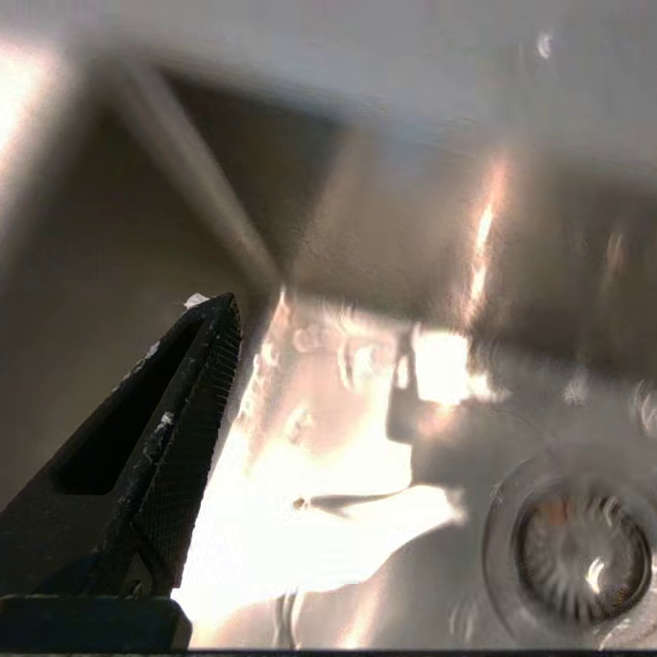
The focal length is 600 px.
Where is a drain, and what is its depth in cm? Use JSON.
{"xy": [581, 544], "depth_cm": 38.4}
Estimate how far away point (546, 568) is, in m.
0.381
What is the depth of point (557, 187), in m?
0.242
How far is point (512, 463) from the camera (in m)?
0.399
